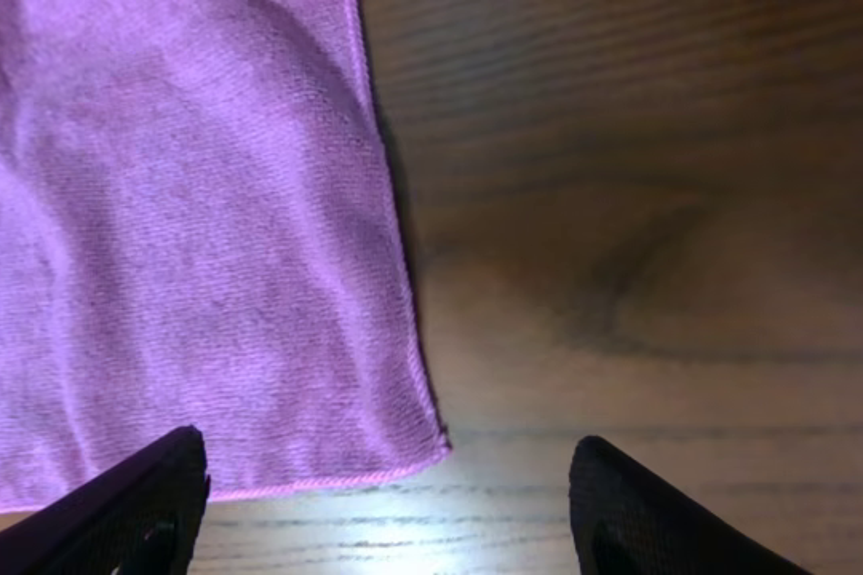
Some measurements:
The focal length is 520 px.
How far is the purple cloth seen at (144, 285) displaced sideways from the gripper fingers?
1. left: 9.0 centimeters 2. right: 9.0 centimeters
1. left: 9.0 centimeters

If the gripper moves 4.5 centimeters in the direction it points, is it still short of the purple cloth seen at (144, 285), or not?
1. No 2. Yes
2. Yes

